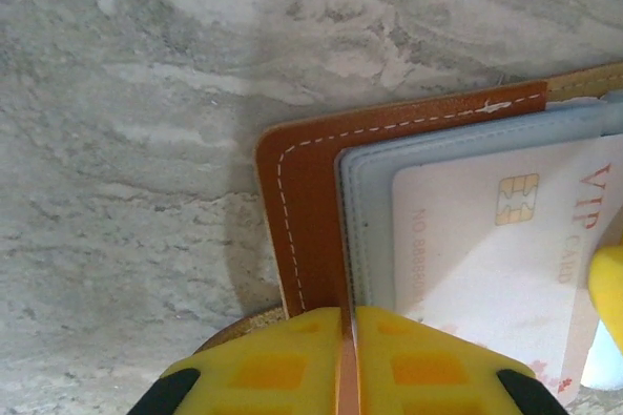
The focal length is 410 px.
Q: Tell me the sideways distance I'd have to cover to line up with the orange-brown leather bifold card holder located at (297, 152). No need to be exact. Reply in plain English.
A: 1 cm left to line up with the orange-brown leather bifold card holder located at (297, 152).
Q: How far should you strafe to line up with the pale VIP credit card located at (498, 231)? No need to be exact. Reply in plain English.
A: Something like 3 cm right.
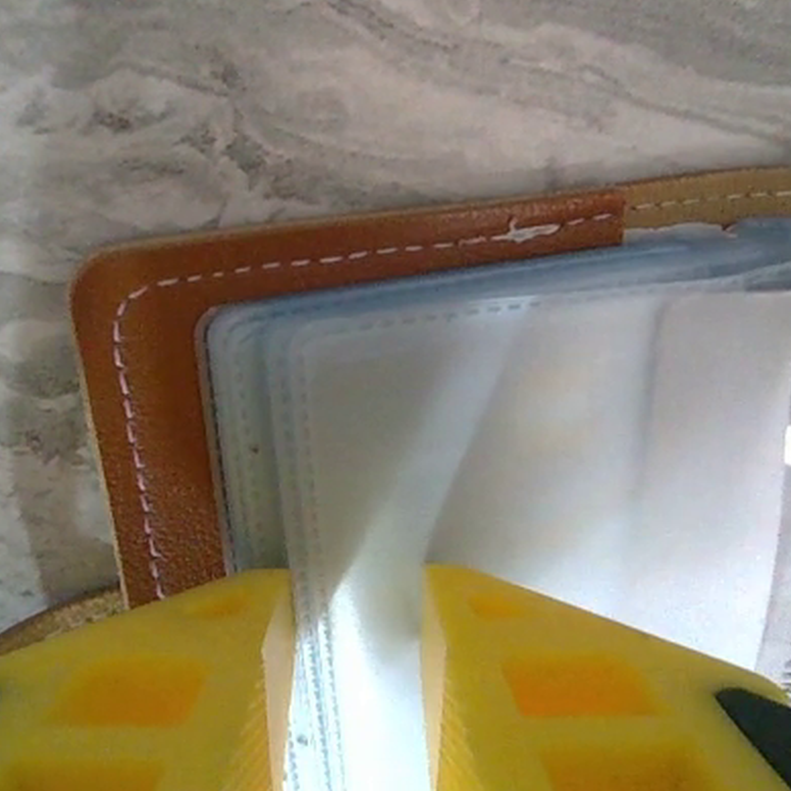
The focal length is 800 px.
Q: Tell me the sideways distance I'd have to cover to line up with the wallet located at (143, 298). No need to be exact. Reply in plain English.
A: 2 cm left to line up with the wallet located at (143, 298).
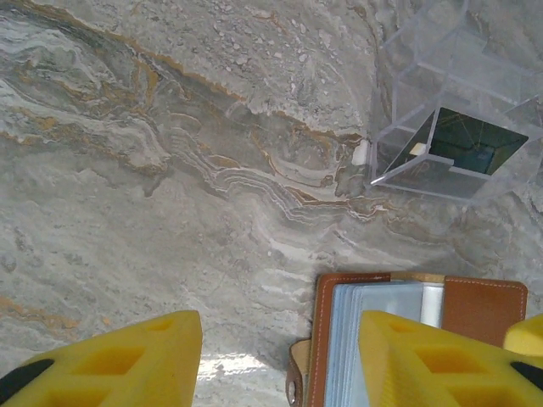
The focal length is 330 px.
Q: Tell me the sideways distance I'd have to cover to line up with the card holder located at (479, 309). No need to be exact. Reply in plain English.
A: 14 cm right to line up with the card holder located at (479, 309).
